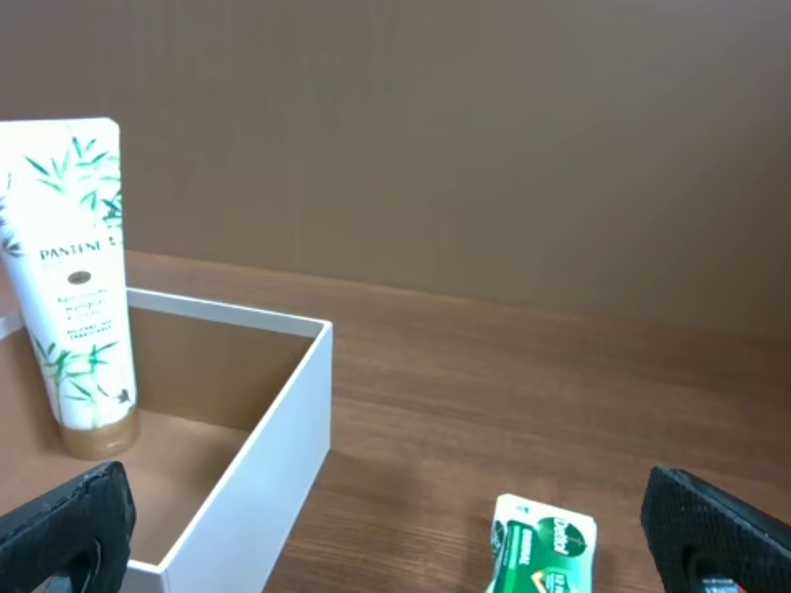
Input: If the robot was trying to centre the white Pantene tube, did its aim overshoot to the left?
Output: no
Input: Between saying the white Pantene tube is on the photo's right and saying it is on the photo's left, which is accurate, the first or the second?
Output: the second
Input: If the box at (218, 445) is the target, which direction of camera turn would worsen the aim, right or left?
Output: right
